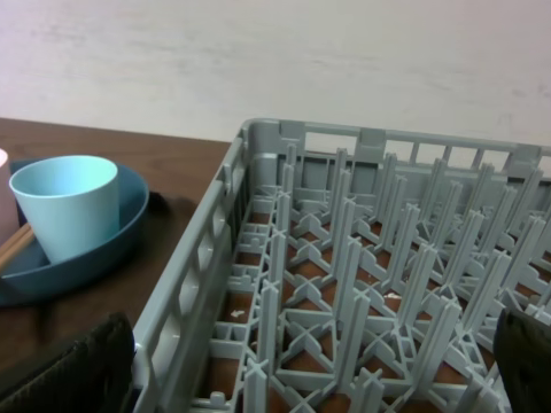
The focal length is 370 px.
Input: Drag the blue cup horizontally toward the nearest side edge of the frame. Which of its sides is at the front, right or left?
Output: left
Input: Would turning the camera to the left make the blue cup drift toward the edge of the frame?
Output: no
